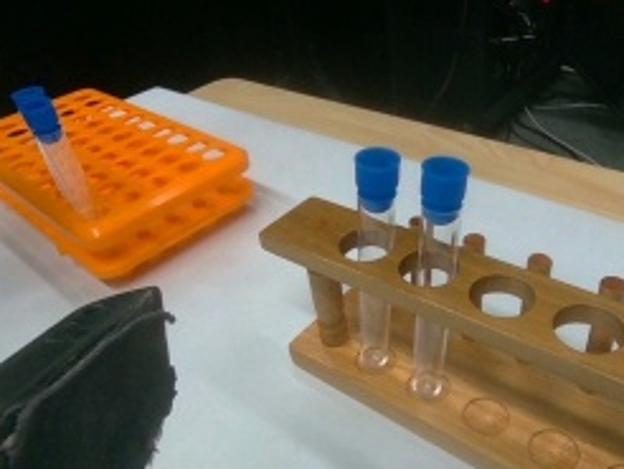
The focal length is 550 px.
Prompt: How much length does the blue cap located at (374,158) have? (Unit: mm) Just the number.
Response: 22

